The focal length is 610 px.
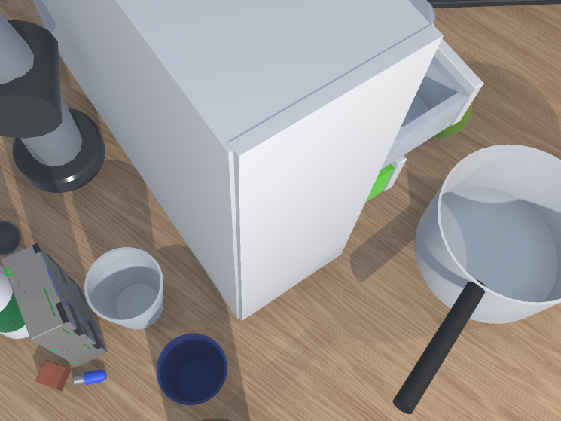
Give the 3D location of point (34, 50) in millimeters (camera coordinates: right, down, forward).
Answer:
(-262, -170, 651)

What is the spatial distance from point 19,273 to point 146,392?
0.742 feet

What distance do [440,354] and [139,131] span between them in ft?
1.253

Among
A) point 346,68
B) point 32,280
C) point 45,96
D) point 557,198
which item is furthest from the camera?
point 557,198

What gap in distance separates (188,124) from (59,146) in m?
0.417

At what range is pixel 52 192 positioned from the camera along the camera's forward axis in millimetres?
817

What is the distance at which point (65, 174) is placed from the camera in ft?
2.606

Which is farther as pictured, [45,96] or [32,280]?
[45,96]

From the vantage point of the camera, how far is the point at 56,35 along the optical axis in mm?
792

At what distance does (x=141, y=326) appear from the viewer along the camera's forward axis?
0.731 m

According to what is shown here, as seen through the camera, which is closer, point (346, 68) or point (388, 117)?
point (346, 68)

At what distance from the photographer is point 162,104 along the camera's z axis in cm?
44.3

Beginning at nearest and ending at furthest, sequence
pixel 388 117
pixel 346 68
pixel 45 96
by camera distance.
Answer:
1. pixel 346 68
2. pixel 388 117
3. pixel 45 96

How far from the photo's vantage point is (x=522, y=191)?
2.739 feet

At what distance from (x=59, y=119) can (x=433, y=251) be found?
45.8cm

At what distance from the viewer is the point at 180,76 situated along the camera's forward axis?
1.222 feet

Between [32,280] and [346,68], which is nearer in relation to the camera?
[346,68]

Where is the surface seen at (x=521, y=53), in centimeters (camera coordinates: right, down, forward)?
(37.1, -24.1, 94.9)

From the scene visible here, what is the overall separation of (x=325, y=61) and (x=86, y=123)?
20.79 inches

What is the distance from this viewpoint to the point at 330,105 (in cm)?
37.5

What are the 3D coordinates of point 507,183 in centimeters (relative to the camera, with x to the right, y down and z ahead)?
(30.7, -3.7, 83.5)

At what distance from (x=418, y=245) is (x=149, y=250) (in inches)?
13.78

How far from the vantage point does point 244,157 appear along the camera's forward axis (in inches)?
14.14
